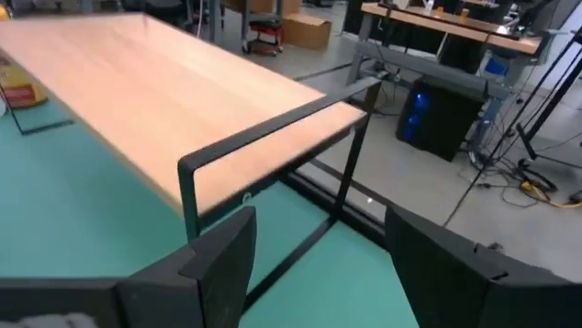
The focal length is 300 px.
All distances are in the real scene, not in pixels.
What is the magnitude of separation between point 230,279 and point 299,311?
21.5 cm

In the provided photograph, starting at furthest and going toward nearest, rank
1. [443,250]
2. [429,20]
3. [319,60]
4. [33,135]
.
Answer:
[319,60], [429,20], [33,135], [443,250]

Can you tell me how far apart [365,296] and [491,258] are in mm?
248

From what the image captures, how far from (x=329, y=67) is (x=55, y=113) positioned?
3358 mm

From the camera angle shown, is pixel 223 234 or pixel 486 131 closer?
pixel 223 234

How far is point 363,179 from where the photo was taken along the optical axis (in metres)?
1.878

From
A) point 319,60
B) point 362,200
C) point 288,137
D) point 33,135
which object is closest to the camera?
point 288,137

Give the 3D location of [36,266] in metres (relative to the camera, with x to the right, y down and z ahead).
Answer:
(-0.226, 0.091, 0.260)

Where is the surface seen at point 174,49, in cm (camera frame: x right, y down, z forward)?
(-13.0, -12.8, 33.3)

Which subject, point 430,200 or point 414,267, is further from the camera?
point 430,200

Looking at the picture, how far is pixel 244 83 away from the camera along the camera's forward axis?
29.0 centimetres

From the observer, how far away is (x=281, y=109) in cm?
25.6

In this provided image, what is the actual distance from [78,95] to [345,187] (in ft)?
0.867

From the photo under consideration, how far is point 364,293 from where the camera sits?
28.9 centimetres

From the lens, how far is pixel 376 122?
2.548 meters

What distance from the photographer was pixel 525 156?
2387 millimetres

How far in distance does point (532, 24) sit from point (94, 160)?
275.9 centimetres

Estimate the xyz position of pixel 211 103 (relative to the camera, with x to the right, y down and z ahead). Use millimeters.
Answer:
(-66, -50, 247)

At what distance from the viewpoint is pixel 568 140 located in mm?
2609

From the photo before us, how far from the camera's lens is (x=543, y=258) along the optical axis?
5.093 feet

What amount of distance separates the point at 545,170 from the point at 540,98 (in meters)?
0.730

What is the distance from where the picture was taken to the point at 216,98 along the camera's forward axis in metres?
0.254

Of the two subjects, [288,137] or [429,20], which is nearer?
[288,137]
